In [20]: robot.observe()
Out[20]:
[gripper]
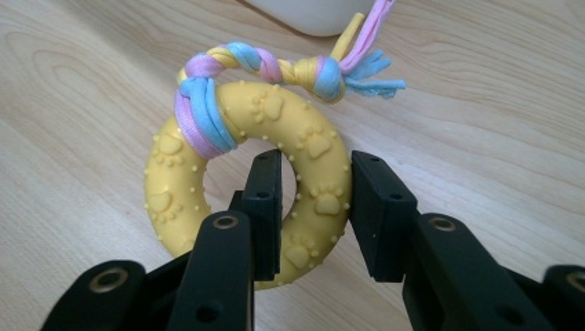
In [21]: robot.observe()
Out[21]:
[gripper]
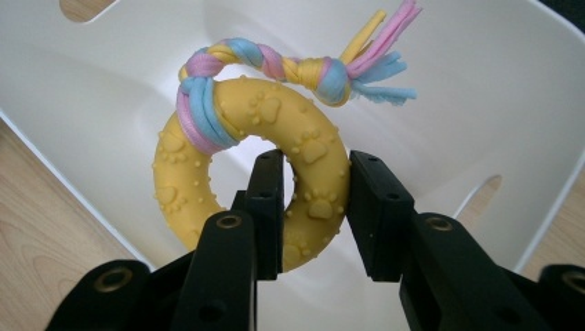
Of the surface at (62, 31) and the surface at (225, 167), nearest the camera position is the surface at (62, 31).
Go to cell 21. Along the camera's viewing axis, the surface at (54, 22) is 183 mm out.
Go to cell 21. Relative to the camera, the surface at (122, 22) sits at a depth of 216 mm.
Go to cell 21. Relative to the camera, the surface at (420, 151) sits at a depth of 262 mm.
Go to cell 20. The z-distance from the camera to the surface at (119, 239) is 173 mm.
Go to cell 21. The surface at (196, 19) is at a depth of 269 mm.
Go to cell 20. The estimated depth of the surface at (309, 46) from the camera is 201 mm.
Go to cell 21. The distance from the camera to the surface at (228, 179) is 261 mm.
